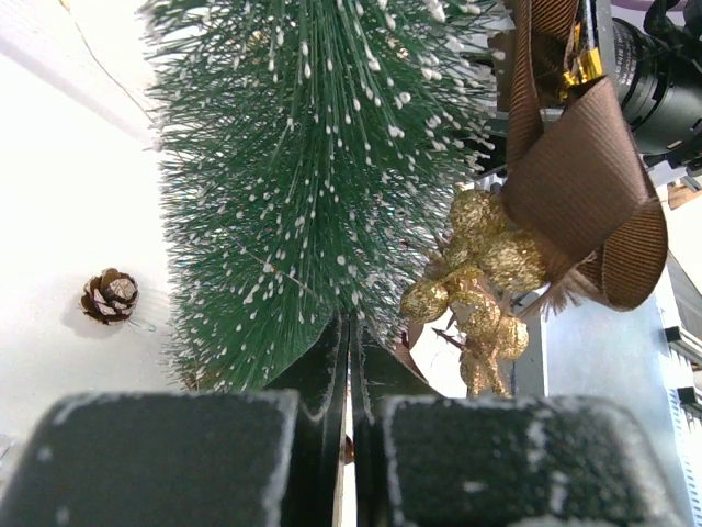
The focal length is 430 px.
[request] Which thirds line would the pine cone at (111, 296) have to cross the centre of the frame to reach: left or right?
[reply] Right
[request] Mirror the photo across its vertical centre line. From the gold glitter ball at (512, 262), which way is the pine cone now, left or right?
[reply] Right
[request] If a pan meant to centre the gold glitter ball went the right way but far too far, which edge of the view would the gold glitter ball drift toward, right or left?
[reply] Left
[request] If the rule is 'grab the gold glitter ball unless it is farther from the camera than the pine cone', should the gold glitter ball be grabbed?
[reply] Yes
